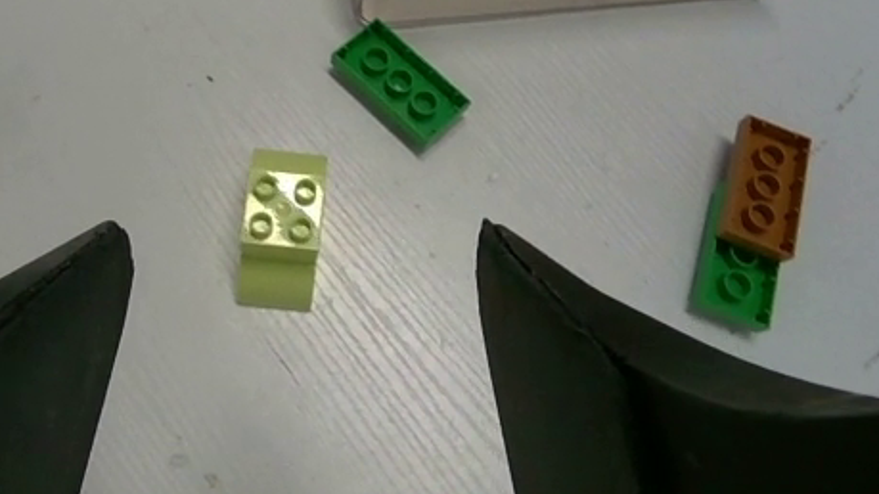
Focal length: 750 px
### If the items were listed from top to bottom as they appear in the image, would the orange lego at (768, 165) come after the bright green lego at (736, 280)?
no

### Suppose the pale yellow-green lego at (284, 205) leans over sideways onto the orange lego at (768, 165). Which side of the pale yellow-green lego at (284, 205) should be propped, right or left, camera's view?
right

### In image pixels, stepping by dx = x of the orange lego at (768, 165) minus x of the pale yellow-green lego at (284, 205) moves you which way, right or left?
right

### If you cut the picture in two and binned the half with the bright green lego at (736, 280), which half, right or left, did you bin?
right

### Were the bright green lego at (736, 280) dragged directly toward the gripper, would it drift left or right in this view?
left

